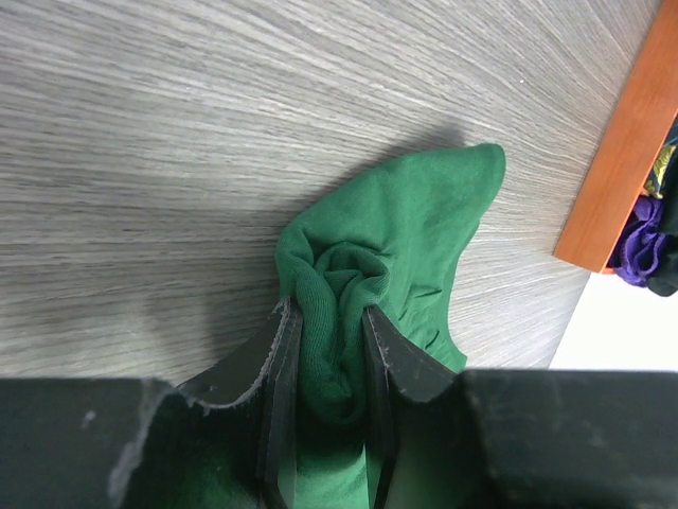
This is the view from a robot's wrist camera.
The range from the camera to point x=102, y=386 is 34 millimetres.
From the look of it, point x=518, y=327 is 447 millimetres from the camera.
The estimated depth of point x=611, y=69 from the camera is 351 millimetres.
The nearer to the camera, of point x=598, y=256 and point x=158, y=173, is point x=158, y=173.
The actual distance between point x=152, y=255 and point x=354, y=385 is close to 77 millimetres.
